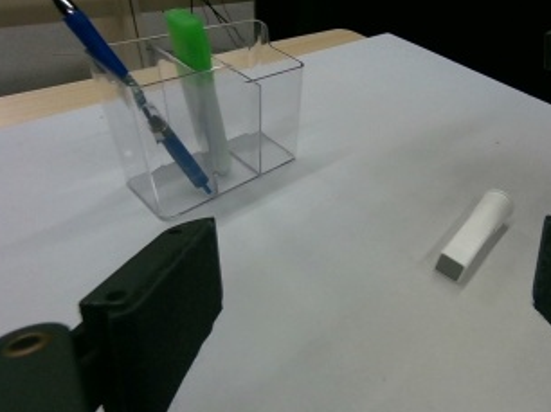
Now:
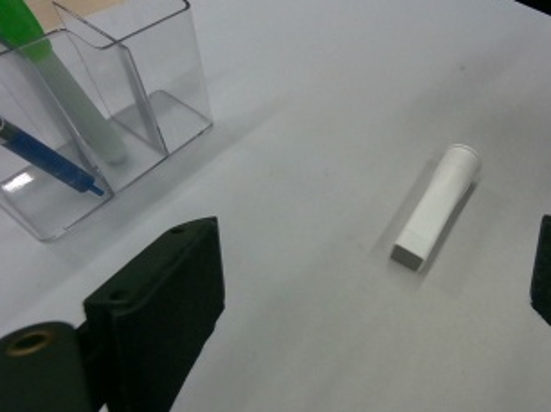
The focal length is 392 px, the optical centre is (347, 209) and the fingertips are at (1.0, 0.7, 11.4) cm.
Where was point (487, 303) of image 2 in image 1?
[517, 314]
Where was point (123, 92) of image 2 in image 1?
[244, 123]
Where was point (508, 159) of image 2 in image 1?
[537, 210]
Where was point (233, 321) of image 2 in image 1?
[303, 298]
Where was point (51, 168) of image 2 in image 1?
[184, 165]
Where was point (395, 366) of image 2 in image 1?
[436, 349]
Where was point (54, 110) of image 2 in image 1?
[200, 123]
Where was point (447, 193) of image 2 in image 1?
[485, 223]
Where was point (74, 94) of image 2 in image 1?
[216, 114]
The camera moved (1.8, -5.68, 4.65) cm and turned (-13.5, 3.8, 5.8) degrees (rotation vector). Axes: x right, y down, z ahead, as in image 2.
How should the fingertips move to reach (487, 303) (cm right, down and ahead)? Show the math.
Same point in image 1: (517, 314)
Lens distortion: small
Corrected for the turn = (517, 314) rotated by (13.5, -3.8, -5.8) degrees = (487, 203)
Disparity in y = 203 - 303 = -100 px
Pixels from centre = 203 - 209 = -6 px
Depth = (focal length · move down - pixels from centre · move ahead) / disparity = (392 · (-5.68) - (-6) · 4.65) / (-100) = (-2226.56 - (-27.9)) / (-100) = -2198.66 / (-100) = 22.0 cm
Right of the camera = (x - centre x) · depth / focal length = (487 - 347) · 22.0 / 392 = 7.9 cm
Down from the camera = (y - centre y) · depth / focal length = (303 - 209) · 22.0 / 392 = 5.3 cm
From the fingertips = (right, down, depth) - fingertips = (7.9, 5.3, 22.0) - (1.0, 0.7, 11.4) = (6.9, 4.6, 10.6) cm
Is that point where the fingertips would close? no
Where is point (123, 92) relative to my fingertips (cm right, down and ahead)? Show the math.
Same point in image 1: (244, 123)
Lens distortion: small
Corrected for the turn = (244, 123) rotated by (13.5, -3.8, -5.8) degrees = (192, 30)
Disparity in x = 192 - 123 = 69 px
Pixels from centre = 192 - 347 = -155 px
Depth = (focal length · move right - pixels from centre · move ahead) / disparity = (392 · 1.8 - (-155) · 4.65) / 69 = (705.6 - (-720.75)) / 69 = 1426.35 / 69 = 20.7 cm
Right of the camera = (x - centre x) · depth / focal length = (123 - 347) · 20.7 / 392 = -11.8 cm
Down from the camera = (y - centre y) · depth / focal length = (92 - 209) · 20.7 / 392 = -6.2 cm
From the fingertips = (right, down, depth) - fingertips = (-11.8, -6.2, 20.7) - (1.0, 0.7, 11.4) = (-12.8, -6.9, 9.3) cm
Is that point where the fingertips would close? no
